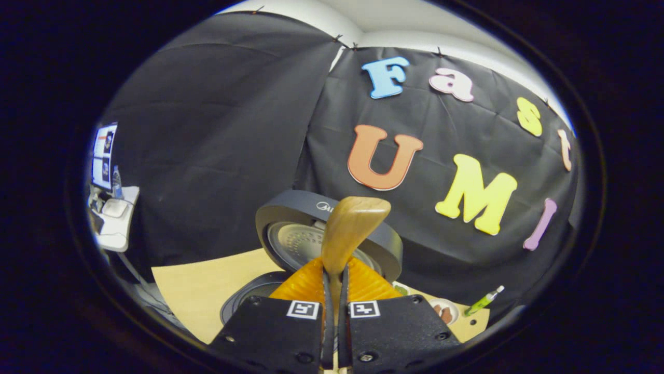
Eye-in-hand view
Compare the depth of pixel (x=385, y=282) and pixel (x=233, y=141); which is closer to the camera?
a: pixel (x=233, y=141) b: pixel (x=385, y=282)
b
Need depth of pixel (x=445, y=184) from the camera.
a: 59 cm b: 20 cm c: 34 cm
a
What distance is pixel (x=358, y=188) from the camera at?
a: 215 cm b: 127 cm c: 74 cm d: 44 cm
c
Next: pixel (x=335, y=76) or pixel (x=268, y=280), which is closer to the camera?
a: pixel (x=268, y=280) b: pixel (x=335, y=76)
a
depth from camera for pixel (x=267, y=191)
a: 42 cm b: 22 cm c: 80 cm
c
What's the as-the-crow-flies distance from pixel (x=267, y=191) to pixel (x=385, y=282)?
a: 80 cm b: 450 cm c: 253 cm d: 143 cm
a
